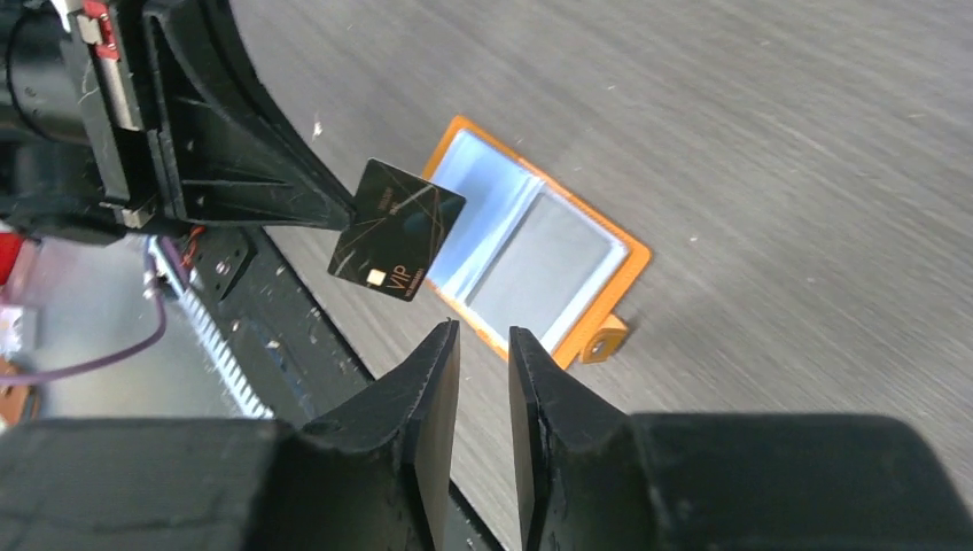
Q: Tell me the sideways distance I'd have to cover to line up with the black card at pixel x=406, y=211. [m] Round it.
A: left: 0.04 m
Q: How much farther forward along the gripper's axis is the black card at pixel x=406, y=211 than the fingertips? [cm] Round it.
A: 11 cm
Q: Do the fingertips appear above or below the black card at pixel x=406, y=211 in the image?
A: below
